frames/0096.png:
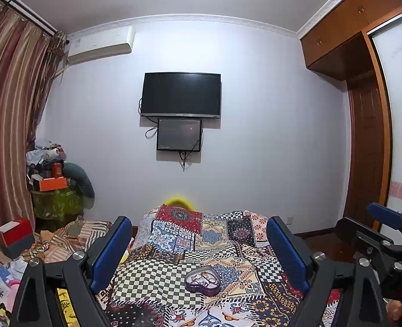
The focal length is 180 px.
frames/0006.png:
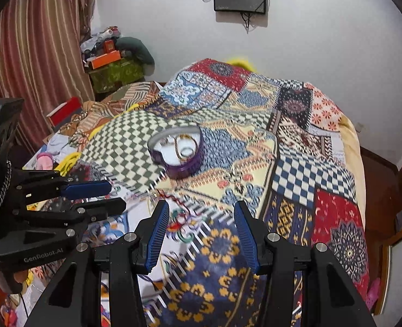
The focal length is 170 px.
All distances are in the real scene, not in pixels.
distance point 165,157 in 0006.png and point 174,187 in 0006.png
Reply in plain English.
They're about 0.051 m apart.
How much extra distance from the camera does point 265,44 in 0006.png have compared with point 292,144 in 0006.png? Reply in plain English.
Depth difference is 0.663 m.
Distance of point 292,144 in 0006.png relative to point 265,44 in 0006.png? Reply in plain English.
That's roughly 1.152 m.
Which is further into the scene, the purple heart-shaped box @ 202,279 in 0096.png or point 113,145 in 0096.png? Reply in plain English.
The farther one is point 113,145 in 0096.png.
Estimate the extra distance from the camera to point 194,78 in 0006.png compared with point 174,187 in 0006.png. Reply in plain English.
The gap is 0.335 m.
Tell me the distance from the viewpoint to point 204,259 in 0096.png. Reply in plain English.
0.580 m, roughly.
